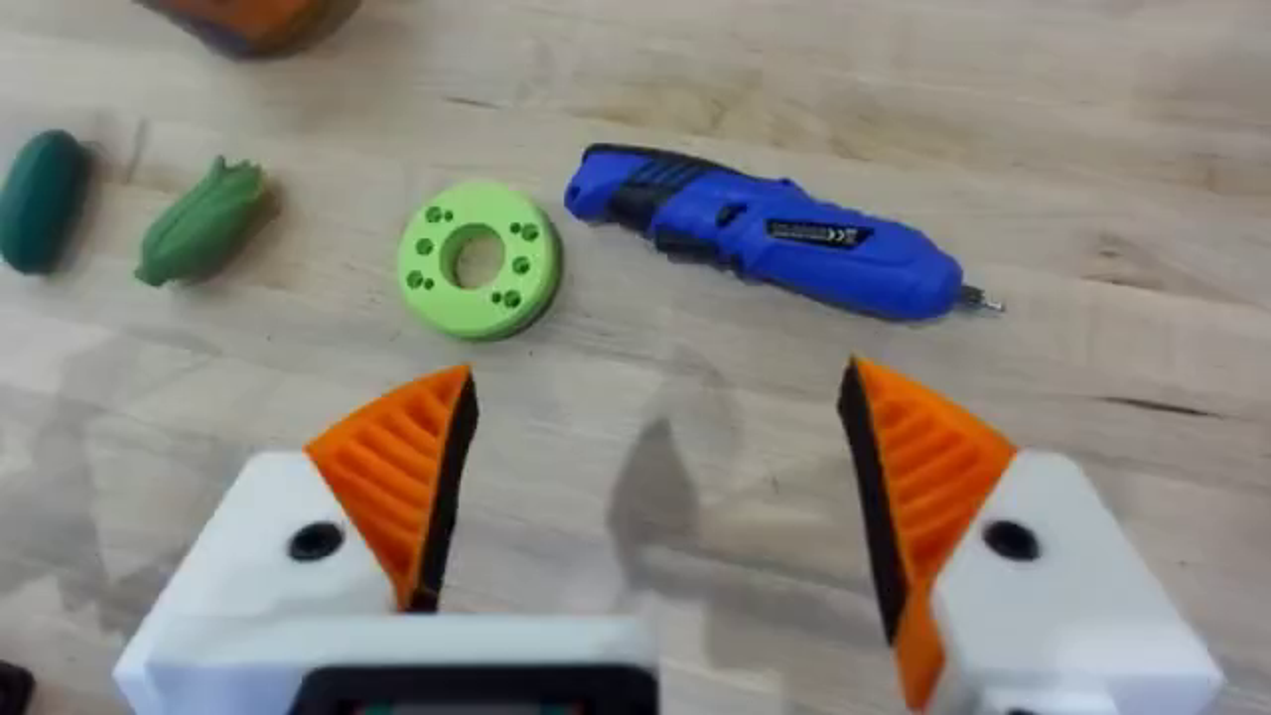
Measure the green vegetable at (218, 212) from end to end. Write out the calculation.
Real size ≈ 9.1 cm
Edges: (149, 282), (261, 170)
Size in pixels = √((261 - 149)² + (282 - 170)²) = 158 px
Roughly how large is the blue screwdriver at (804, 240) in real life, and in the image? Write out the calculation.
Real size ≈ 22.1 cm
Edges: (576, 171), (985, 295)
Size in pixels = √((985 - 576)² + (295 - 171)²) = 427 px
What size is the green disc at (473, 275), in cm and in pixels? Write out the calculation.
Real size ≈ 8.7 cm
Edges: (445, 332), (515, 191)
Size in pixels = √((515 - 445)² + (332 - 191)²) = 157 px
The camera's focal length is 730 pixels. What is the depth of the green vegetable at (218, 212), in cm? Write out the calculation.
Distance = focal length × real size / size in pixels = 730 × 9.1 / 158 = 42.0 cm
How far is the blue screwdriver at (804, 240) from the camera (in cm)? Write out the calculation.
Distance = focal length × real size / size in pixels = 730 × 22.1 / 427 = 37.8 cm
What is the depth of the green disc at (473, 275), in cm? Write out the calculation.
Distance = focal length × real size / size in pixels = 730 × 8.7 / 157 = 40.5 cm
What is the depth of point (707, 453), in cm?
38.3
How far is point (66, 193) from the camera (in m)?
0.452
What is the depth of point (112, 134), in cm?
47.2
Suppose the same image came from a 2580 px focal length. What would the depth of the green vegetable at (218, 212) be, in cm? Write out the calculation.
Distance = focal length × real size / size in pixels = 2580 × 9.1 / 158 = 148.6 cm
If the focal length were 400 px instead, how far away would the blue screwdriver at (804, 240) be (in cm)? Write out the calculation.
Distance = focal length × real size / size in pixels = 400 × 22.1 / 427 = 20.7 cm
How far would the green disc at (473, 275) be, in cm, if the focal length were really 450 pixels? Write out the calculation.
Distance = focal length × real size / size in pixels = 450 × 8.7 / 157 = 24.9 cm
